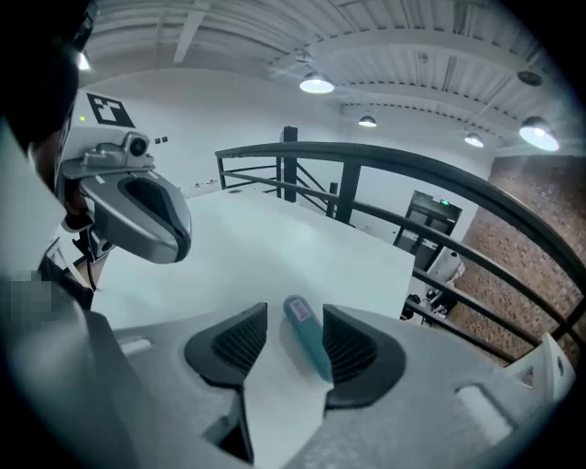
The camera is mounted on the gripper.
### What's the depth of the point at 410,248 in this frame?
approx. 519 cm

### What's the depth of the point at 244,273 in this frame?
approx. 23 cm

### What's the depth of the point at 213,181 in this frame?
approx. 253 cm

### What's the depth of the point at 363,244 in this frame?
approx. 30 cm

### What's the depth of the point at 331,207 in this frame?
approx. 360 cm

